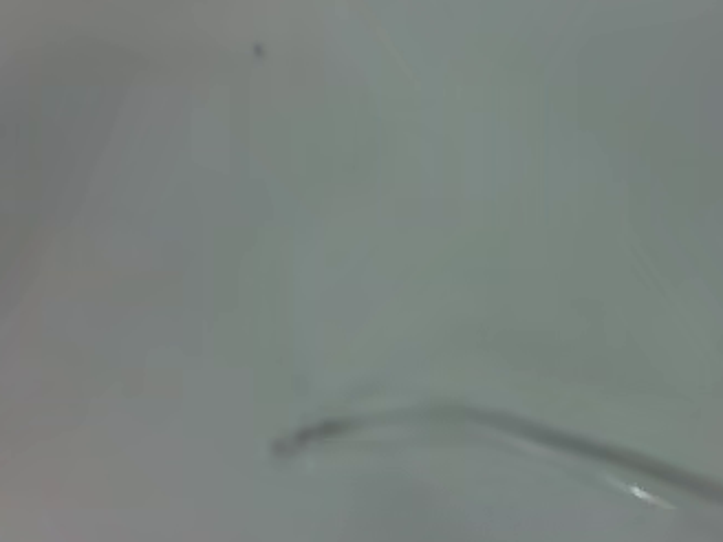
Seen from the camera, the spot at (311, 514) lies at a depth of 0.326 m.
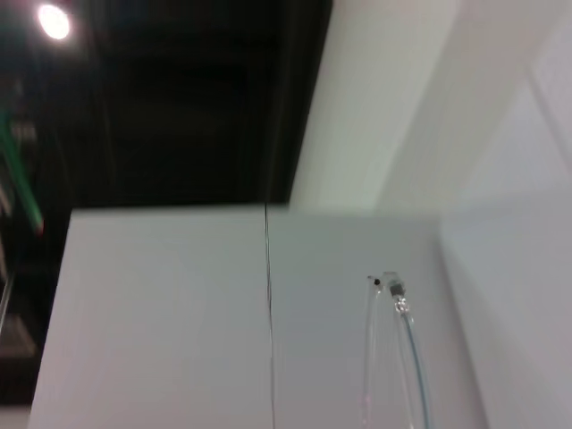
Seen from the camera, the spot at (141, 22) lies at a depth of 2.997 m.
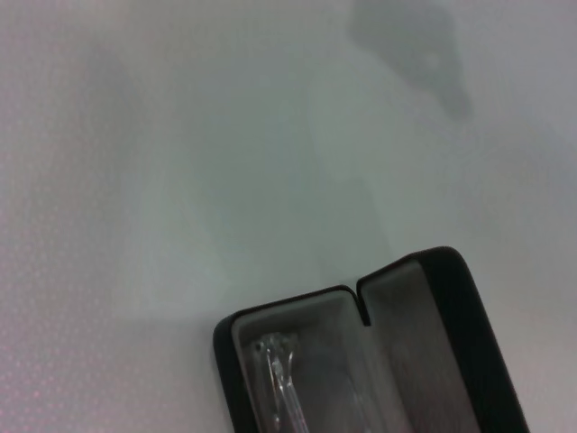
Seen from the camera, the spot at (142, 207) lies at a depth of 0.213 m.
